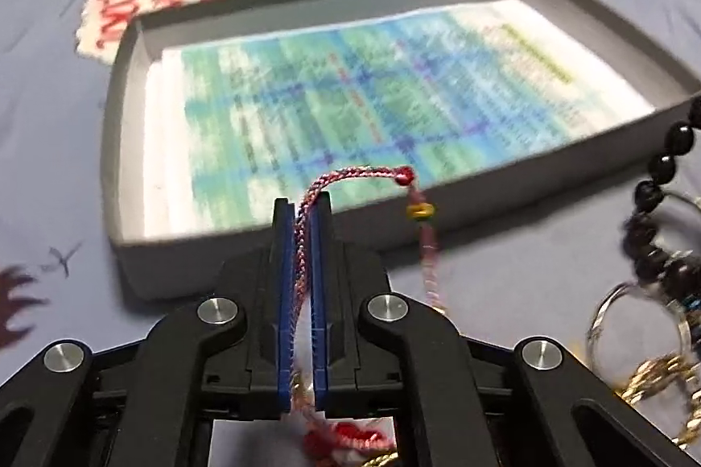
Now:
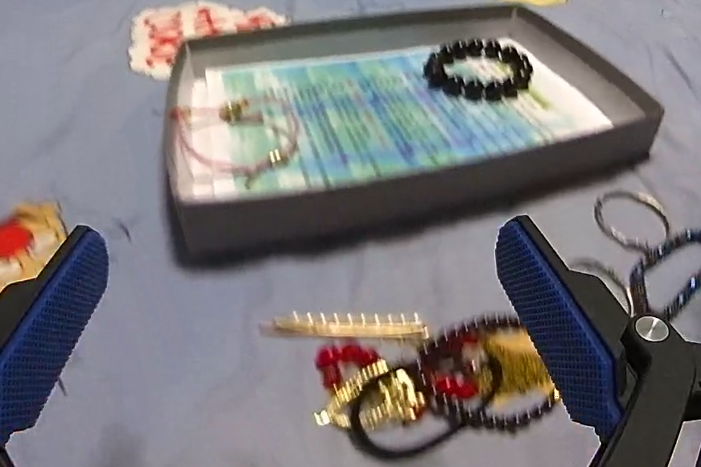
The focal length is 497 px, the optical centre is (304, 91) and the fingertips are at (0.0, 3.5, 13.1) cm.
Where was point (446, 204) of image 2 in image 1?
[461, 217]
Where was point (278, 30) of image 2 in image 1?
out of view
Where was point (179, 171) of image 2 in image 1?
[123, 185]
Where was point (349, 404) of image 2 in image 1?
out of view
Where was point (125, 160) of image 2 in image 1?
[65, 168]
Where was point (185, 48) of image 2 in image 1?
[136, 26]
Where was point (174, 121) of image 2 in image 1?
[119, 119]
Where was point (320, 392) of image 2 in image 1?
out of view
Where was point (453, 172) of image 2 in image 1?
[469, 178]
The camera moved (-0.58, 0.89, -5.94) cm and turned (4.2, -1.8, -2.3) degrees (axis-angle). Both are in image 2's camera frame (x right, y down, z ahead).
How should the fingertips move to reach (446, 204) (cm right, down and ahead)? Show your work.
Same point in image 1: (461, 217)
Lens distortion: small
Corrected for the turn = (461, 217) rotated by (-4.2, 1.8, 2.3) degrees = (476, 265)
Shift in y = 265 - 204 = 61 px
Pixels from centre = 265 - 91 = 174 px
Depth = (focal length * move down - pixels from centre * move ahead) / shift = (497 * 0.89 - 174 * (-5.94)) / 61 = (442.33 - (-1033.56)) / 61 = 1475.89 / 61 = 24.2 cm
Right of the camera ~ 7.2 cm
Down from the camera ~ 5.8 cm
From the fingertips = (right, down, depth) - fingertips = (7.2, 5.8, 24.2) - (0.0, 3.5, 13.1) = (7.2, 2.3, 11.1) cm
If I closed now, would that point be between the fingertips? no
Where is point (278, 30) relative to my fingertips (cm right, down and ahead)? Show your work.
Same point in image 1: out of view, so can't triangulate
Estimated depth ~ 37.9 cm
Right of the camera = (x - centre x) * depth / focal length = (278 - 304) * 37.9 / 497 = -2.0 cm
Down from the camera = (y - centre y) * depth / focal length = (30 - 91) * 37.9 / 497 = -4.7 cm
From the fingertips = (right, down, depth) - fingertips = (-2.0, -4.7, 37.9) - (0.0, 3.5, 13.1) = (-2.0, -8.2, 24.8) cm
If I closed now, would that point be between the fingertips? no
